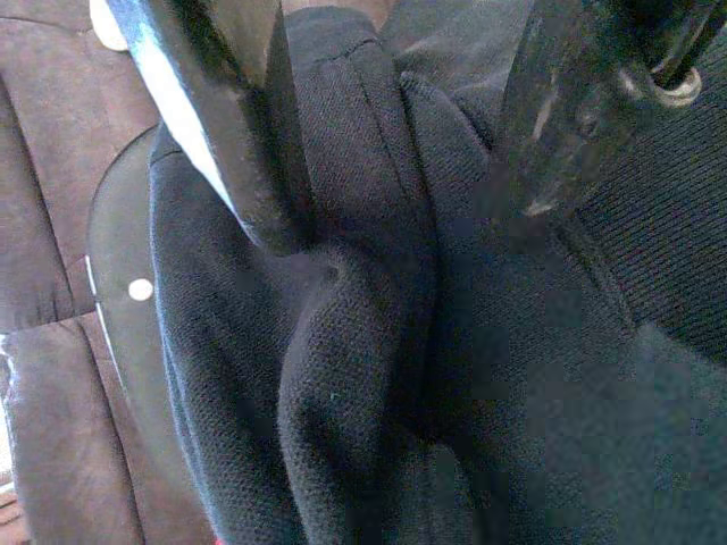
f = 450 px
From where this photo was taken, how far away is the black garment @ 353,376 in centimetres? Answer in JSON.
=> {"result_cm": 6.9}
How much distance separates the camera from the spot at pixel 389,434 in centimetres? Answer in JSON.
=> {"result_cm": 7.1}
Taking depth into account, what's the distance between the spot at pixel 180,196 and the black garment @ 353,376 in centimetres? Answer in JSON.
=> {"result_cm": 7.0}
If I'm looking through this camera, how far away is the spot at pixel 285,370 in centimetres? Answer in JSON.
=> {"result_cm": 7.1}
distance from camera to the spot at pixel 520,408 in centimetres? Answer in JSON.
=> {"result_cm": 8.4}
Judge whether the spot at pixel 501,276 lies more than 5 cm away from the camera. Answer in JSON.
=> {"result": true}
